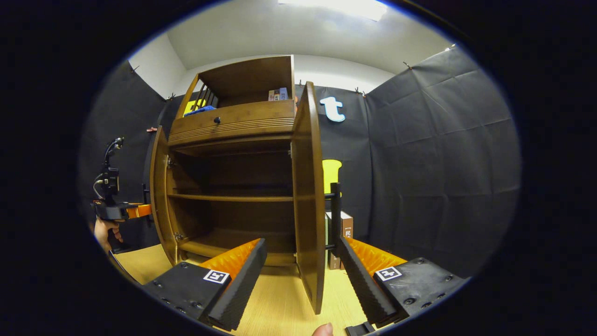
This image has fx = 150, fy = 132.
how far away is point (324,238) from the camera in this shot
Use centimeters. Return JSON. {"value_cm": 17.0}
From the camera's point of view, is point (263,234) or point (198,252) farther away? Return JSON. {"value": "point (263,234)"}
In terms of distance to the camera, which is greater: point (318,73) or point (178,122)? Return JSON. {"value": "point (318,73)"}
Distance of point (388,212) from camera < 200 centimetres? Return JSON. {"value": true}
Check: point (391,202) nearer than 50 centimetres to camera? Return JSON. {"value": false}
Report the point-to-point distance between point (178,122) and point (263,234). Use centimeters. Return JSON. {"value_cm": 79.9}
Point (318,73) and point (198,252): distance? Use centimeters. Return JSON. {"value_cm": 203.2}
